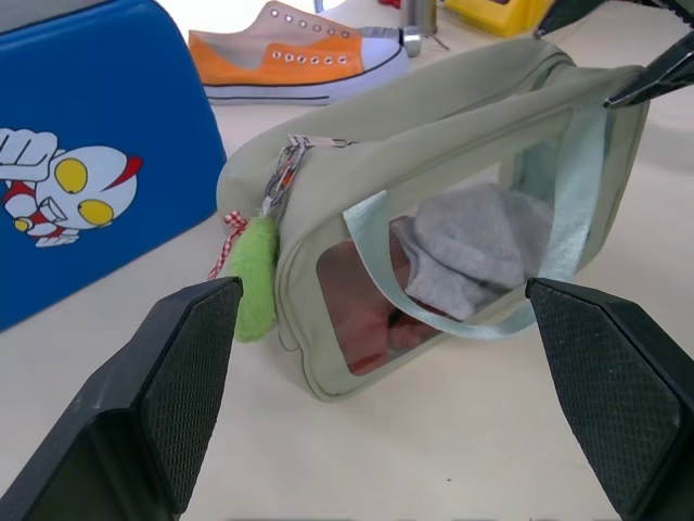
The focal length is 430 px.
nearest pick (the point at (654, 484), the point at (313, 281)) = the point at (654, 484)
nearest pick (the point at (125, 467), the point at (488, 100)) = the point at (125, 467)
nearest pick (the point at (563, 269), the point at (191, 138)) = the point at (563, 269)
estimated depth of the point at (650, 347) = 6.5 centimeters
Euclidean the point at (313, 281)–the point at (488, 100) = 13.1 centimeters
